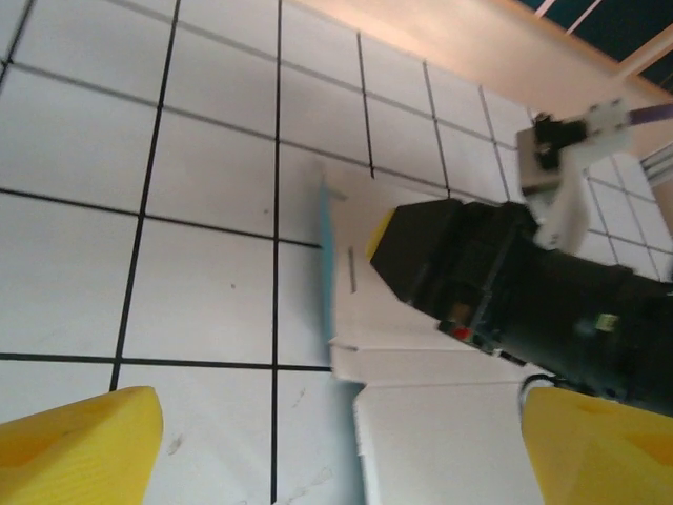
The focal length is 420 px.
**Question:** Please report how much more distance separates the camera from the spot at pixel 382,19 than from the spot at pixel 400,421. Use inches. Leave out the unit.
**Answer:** 6.5

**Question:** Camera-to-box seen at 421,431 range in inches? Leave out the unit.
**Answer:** 12.8

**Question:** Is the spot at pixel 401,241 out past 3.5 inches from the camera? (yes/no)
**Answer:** Yes

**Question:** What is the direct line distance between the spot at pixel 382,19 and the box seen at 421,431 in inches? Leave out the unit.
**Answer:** 17.6

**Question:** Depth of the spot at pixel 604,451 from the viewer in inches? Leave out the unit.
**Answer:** 2.6

